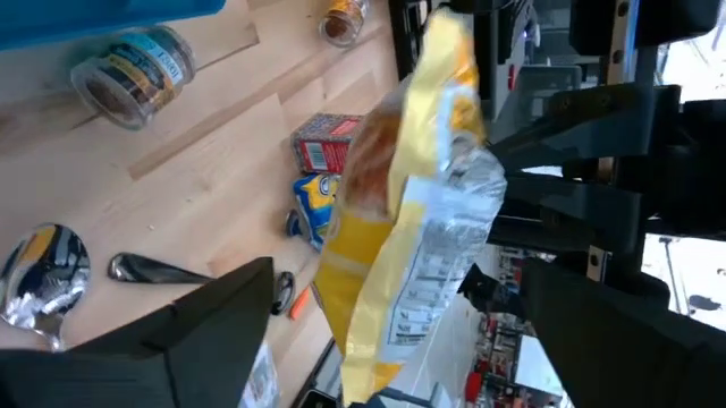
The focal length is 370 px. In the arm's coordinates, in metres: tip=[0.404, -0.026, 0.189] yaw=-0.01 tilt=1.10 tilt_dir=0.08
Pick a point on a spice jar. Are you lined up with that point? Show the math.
Spice jar: at (129, 79)
Where the gripper would land if lowered vertically: (57, 198)
Gap right in the image ~ 0.027 m
Gap up in the image ~ 0.062 m
Image right, in the arm's axes = (cos(yaw), sin(yaw)) = (cos(-0.01), sin(-0.01)) = (1.000, -0.010)
Image up, in the arm's axes = (-sin(yaw), cos(yaw)) = (0.010, 1.000)
Move = gap right * image right + gap up * image up = 0.027 * (1.000, -0.010) + 0.062 * (0.010, 1.000) = (0.028, 0.062) m
Target = tip + move = (0.404, -0.026) + (0.028, 0.062) = (0.432, 0.036) m
Distance to move = sqrt(0.028**2 + 0.062**2) = 0.068 m
Lined up (within 0.02 m)? 0.068 >= 0.02, so no
